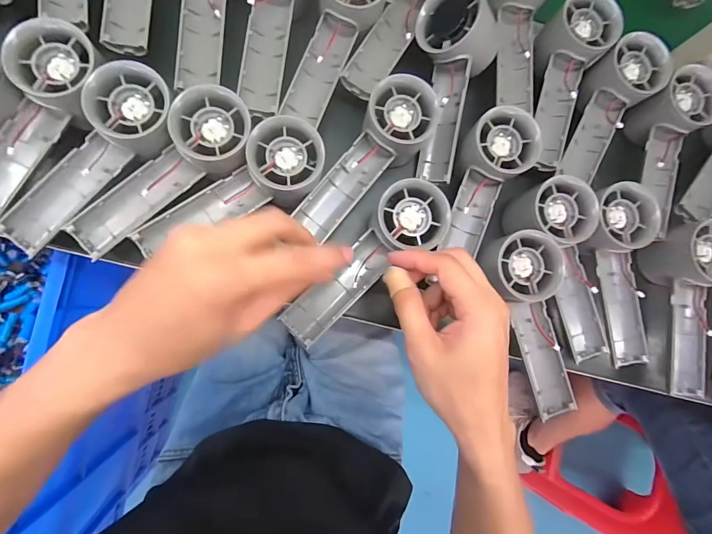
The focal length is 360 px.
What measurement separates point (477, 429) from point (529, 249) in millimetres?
153

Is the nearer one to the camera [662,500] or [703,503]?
[703,503]

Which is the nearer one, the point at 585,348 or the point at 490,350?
the point at 490,350

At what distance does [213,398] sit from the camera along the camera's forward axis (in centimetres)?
43.3

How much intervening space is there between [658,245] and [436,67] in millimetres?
269

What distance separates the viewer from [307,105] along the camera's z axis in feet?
1.018

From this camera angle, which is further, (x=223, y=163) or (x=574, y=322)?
(x=574, y=322)

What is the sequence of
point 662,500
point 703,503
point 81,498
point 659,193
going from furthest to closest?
point 662,500 → point 703,503 → point 81,498 → point 659,193

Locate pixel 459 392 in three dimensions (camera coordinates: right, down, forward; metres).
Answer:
(0.064, 0.078, 0.219)

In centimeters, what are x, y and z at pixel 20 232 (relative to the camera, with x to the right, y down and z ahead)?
(-25.0, -2.5, 26.5)

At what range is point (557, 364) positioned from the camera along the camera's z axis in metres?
0.307

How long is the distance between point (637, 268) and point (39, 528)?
2.376ft

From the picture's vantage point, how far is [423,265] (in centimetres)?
24.1

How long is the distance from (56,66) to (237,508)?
1.209 ft

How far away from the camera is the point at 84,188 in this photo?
0.275 meters

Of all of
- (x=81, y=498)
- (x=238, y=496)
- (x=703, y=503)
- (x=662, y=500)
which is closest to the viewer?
(x=238, y=496)

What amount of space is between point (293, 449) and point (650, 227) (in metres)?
0.385

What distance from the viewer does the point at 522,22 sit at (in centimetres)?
32.9

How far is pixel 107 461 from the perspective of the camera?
55.4 cm

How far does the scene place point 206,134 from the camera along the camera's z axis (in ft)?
0.886

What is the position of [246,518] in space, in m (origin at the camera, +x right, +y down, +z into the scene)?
(-0.091, 0.209, 0.295)

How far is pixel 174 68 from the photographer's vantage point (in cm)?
28.4

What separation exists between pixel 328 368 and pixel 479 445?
25.1 cm
